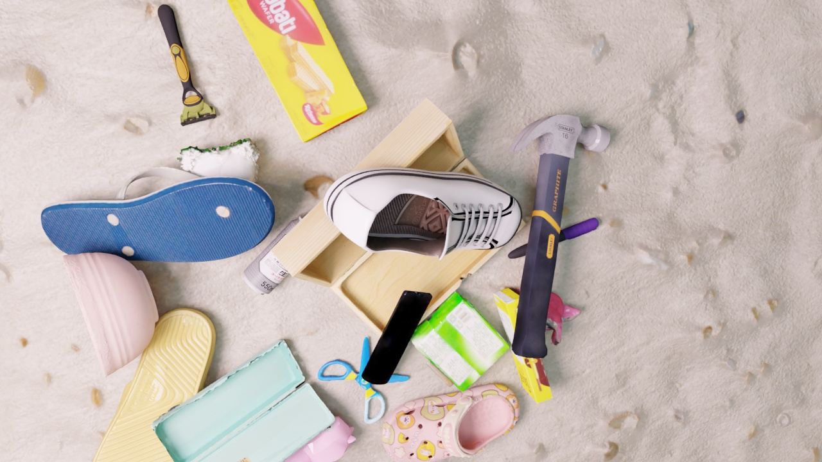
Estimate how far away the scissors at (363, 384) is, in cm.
80.8
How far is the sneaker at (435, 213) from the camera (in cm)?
64.2
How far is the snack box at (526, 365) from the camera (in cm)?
80.1
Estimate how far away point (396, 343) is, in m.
0.751
